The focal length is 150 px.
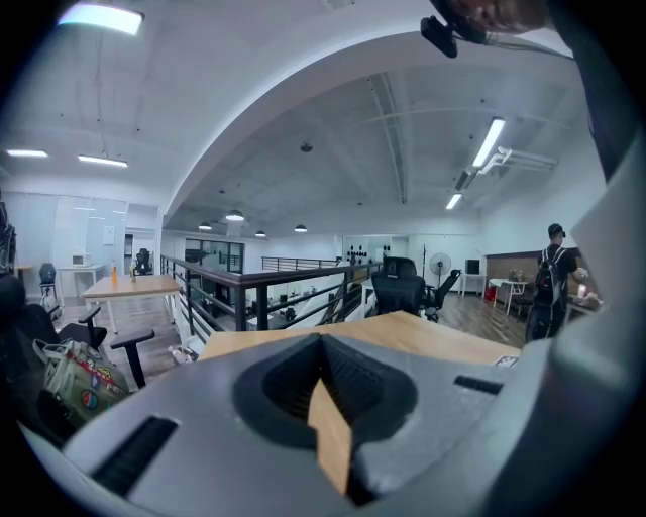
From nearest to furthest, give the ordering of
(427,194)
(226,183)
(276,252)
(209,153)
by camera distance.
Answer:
(209,153), (226,183), (427,194), (276,252)

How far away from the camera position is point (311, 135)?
256.7 cm

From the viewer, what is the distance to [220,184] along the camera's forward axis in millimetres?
3967

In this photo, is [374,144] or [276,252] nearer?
[374,144]

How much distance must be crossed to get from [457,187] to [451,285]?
2.39m

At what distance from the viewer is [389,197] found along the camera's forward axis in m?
5.21

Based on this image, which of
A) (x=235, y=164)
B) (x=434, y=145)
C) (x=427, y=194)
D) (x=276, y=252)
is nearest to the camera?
(x=434, y=145)

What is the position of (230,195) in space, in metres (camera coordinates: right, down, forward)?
(-3.316, -2.264, 4.771)

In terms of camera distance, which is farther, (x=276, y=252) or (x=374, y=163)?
(x=276, y=252)

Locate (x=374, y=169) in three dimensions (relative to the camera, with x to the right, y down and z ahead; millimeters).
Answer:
(1402, -2397, 3636)

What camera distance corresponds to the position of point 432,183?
3784 mm

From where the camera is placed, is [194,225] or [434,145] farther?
[194,225]

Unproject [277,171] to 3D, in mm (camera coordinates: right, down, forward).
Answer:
(-1265, -2413, 3789)

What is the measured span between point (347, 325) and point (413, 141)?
11.774ft

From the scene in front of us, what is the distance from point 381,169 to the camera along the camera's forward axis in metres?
3.59

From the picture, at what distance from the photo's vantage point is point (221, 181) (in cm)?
382.4

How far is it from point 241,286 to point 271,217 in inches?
237.24

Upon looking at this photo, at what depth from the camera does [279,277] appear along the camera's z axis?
96.8 centimetres

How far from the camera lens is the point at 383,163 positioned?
3327mm

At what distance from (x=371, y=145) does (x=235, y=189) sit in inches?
168.89

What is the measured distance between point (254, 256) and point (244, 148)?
450.0 cm

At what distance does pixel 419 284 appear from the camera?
1126 mm

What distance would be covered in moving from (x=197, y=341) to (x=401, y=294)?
2178 millimetres
